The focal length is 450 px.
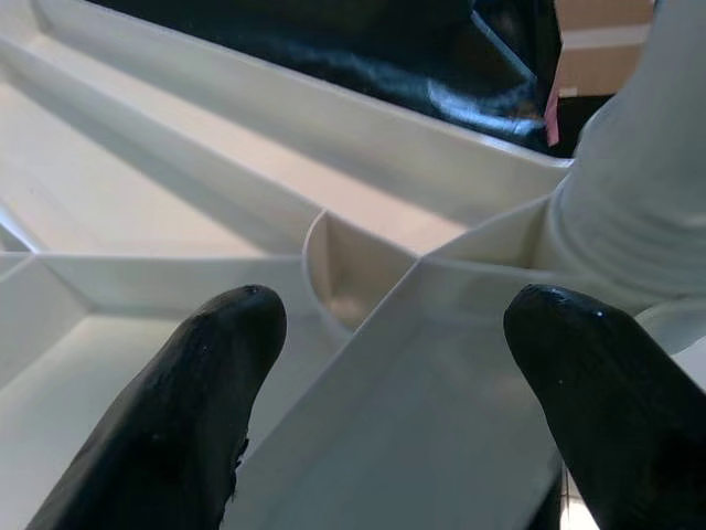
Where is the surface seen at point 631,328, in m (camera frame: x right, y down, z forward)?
(0.045, 0.011, 0.073)

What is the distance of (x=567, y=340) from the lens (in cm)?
7.8

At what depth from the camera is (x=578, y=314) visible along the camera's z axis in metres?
0.079

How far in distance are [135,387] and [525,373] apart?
77 millimetres

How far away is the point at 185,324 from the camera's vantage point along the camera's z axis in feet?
0.250

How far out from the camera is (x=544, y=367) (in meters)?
0.087

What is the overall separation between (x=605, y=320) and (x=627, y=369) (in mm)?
11

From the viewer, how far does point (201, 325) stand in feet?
0.244

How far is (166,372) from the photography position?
6.4 cm

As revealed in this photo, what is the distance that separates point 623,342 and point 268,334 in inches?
2.62

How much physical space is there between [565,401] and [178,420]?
0.063 meters

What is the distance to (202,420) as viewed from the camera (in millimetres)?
64

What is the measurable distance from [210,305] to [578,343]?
66 mm

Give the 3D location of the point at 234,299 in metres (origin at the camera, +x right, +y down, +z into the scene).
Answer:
(-0.024, 0.007, 0.088)

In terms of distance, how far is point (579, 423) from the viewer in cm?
7.3

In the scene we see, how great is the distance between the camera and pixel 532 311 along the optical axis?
9.3 centimetres

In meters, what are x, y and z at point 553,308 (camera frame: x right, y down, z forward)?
(0.038, 0.009, 0.086)

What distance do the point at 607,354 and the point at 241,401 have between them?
6.1 cm
